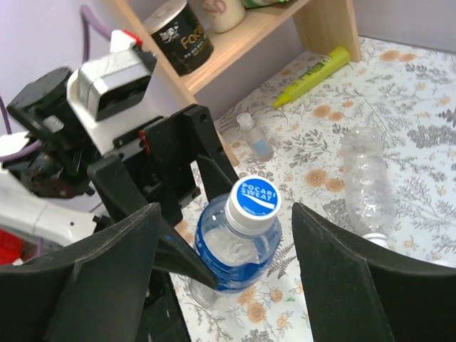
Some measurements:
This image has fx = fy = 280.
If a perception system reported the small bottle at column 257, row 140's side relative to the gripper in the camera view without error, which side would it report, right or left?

Right.

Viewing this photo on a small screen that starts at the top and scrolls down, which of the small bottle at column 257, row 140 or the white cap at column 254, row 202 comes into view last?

The white cap.

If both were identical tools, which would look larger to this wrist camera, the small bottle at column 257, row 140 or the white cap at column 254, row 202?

The white cap.

